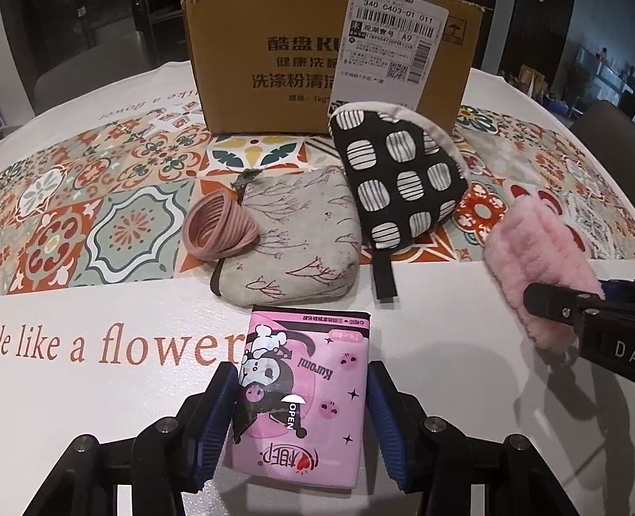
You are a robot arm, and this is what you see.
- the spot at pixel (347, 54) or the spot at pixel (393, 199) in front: spot at pixel (393, 199)
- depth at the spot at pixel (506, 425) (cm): 11.5
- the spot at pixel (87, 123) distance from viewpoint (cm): 33.4
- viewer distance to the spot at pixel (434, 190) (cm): 16.7
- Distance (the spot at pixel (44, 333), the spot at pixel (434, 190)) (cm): 26.8
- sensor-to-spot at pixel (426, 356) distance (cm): 13.9
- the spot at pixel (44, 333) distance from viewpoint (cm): 13.2
